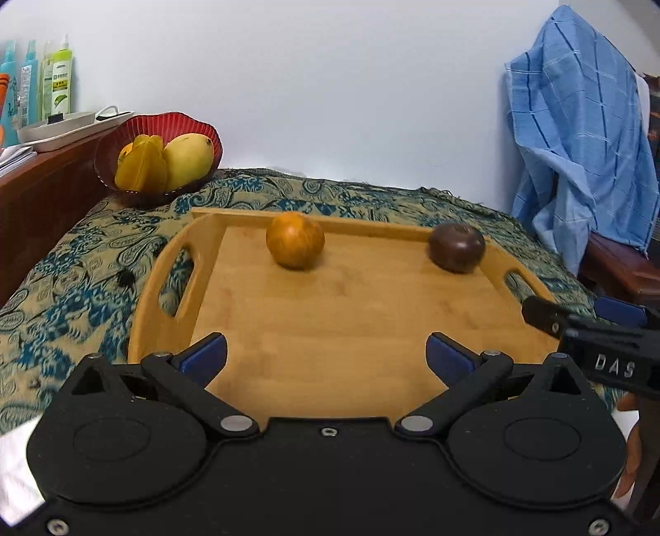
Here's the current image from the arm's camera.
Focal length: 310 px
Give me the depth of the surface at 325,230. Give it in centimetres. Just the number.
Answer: 35.1
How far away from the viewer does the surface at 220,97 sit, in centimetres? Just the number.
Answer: 57.1
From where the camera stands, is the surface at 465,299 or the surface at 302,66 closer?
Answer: surface at 465,299
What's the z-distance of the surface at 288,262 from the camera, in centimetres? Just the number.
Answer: 27.1
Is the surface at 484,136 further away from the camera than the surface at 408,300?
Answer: Yep
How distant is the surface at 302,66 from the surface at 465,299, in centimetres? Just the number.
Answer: 56.0
